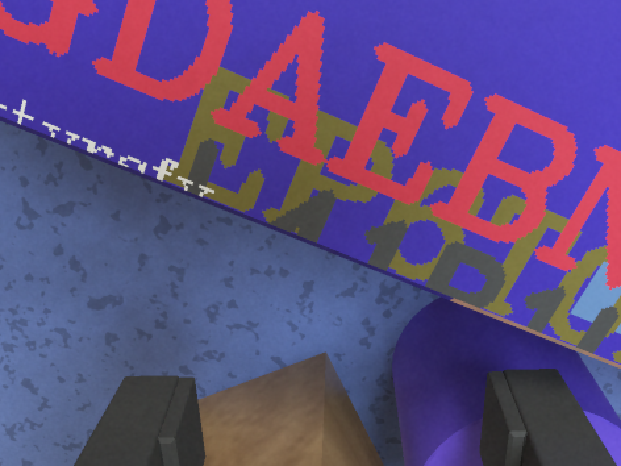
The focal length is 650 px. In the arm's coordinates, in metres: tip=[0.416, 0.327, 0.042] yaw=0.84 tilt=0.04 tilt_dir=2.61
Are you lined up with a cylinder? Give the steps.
Cylinder: pixel (450, 432)
Going straight down, the gripper lands at: (341, 277)
Offset right in the picture ≈ 0.019 m
Offset up in the picture ≈ -0.009 m
Picture right, in the arm's axes = (cos(yaw), sin(yaw)) = (cos(0.84), sin(0.84)) = (0.667, 0.745)
Picture up, in the arm's axes = (-sin(yaw), cos(yaw)) = (-0.745, 0.667)
Move = offset right * picture right + offset up * picture up = 0.019 * (0.667, 0.745) + (-0.009) * (-0.745, 0.667) = (0.019, 0.008) m
Goal = tip + move = (0.416, 0.327) + (0.019, 0.008) = (0.435, 0.335) m
Length of the move = sqrt(0.019^2 + 0.008^2) = 0.021 m
Lined up (within 0.02 m)? 0.021 >= 0.02, so no
